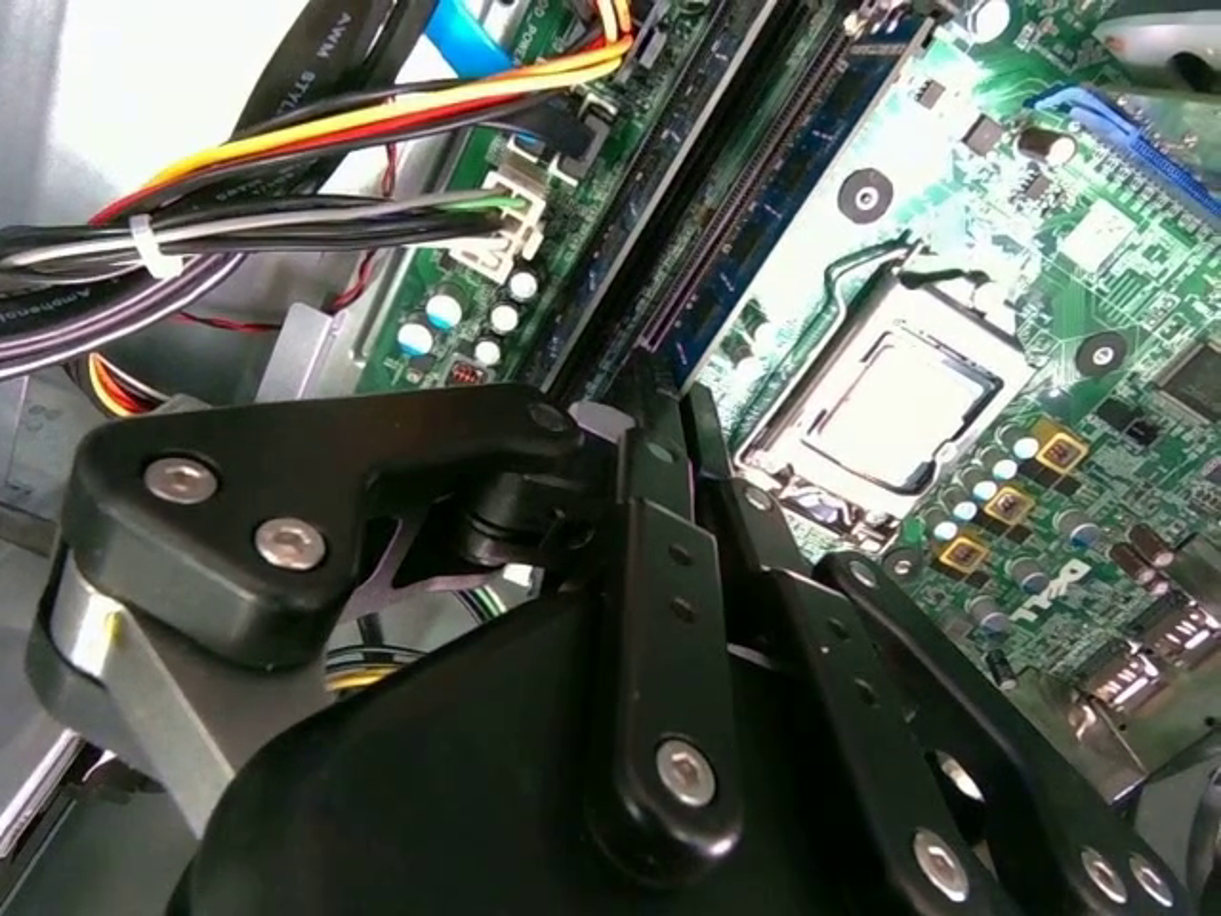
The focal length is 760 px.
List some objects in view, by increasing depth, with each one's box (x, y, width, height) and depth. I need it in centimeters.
blue cable: [425, 0, 90, 78]; 11.3 cm
white cable tie: [128, 214, 59, 67]; 11.4 cm
cylindrical capacitor: [1017, 126, 61, 40]; 14.8 cm
cylindrical capacitor: [506, 267, 36, 36]; 16.0 cm
cylindrical capacitor: [488, 303, 33, 33]; 16.4 cm
cylindrical capacitor: [425, 288, 39, 44]; 16.6 cm
cylindrical capacitor: [473, 338, 29, 30]; 16.8 cm
cylindrical capacitor: [397, 321, 38, 36]; 17.0 cm
cylindrical capacitor: [998, 424, 42, 36]; 19.0 cm
cylindrical capacitor: [979, 447, 40, 34]; 19.1 cm
cylindrical capacitor: [960, 468, 40, 34]; 19.3 cm
cylindrical capacitor: [942, 485, 37, 38]; 19.7 cm
cylindrical capacitor: [923, 508, 37, 34]; 19.9 cm
cylindrical capacitor: [1055, 510, 48, 40]; 20.6 cm
cylindrical capacitor: [1128, 523, 47, 46]; 20.9 cm
cylindrical capacitor: [1108, 542, 48, 44]; 21.2 cm
cylindrical capacitor: [1007, 557, 44, 38]; 21.3 cm
cylindrical capacitor: [967, 595, 46, 44]; 22.0 cm
cylindrical capacitor: [984, 649, 35, 44]; 23.1 cm

